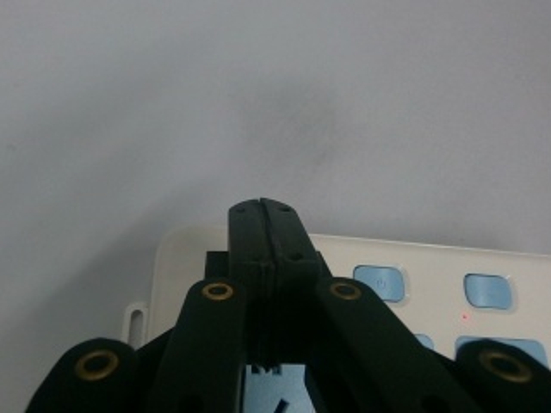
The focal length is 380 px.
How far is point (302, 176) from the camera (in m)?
0.168
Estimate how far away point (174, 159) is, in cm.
16.0
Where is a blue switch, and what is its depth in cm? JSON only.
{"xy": [488, 295], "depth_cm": 13.1}
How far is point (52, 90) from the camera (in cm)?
16.1
